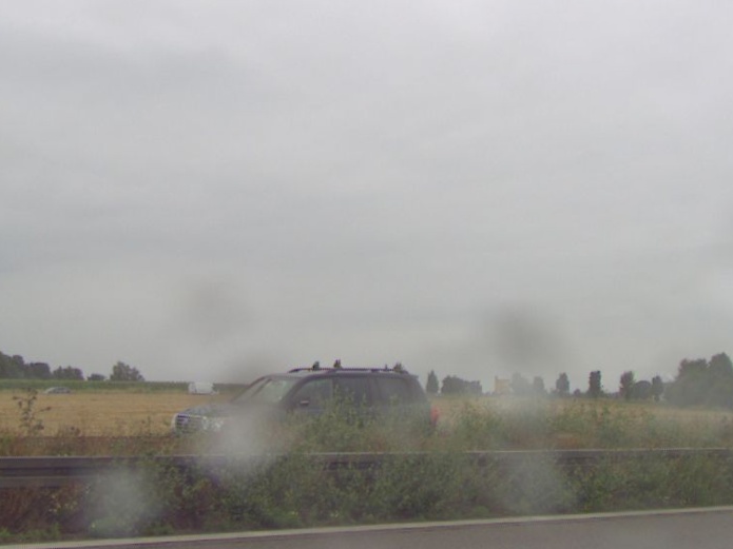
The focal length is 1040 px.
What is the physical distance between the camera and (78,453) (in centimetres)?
1016

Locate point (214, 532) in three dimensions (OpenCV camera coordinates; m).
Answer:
(-1.57, 2.56, 10.48)

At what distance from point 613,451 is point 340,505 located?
484 cm

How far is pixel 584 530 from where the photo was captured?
1106cm

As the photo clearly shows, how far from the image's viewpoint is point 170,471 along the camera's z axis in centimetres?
1065

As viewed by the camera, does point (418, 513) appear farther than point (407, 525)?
Yes

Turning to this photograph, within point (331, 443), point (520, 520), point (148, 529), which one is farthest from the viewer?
point (331, 443)

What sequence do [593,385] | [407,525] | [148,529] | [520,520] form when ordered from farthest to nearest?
[593,385] > [520,520] > [407,525] > [148,529]

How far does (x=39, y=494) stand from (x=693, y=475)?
958cm

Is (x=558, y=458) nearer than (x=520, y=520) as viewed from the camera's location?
No

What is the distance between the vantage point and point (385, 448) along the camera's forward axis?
12.4m

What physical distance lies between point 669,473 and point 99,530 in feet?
29.0

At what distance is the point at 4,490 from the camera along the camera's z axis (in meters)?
9.86

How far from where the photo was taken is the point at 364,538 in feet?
32.5

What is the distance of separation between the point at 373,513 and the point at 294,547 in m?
2.94

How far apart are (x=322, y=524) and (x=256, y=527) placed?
2.73ft

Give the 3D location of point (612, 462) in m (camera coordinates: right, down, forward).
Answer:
(3.30, 2.49, 14.55)

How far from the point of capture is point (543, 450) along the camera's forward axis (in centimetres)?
1392

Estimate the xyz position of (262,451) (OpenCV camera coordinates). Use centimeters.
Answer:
(-115, 188, 1134)

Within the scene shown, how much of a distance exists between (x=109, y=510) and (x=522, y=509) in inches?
213

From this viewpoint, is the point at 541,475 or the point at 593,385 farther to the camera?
the point at 593,385

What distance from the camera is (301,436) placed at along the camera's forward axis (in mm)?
11832

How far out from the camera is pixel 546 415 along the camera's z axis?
609 inches
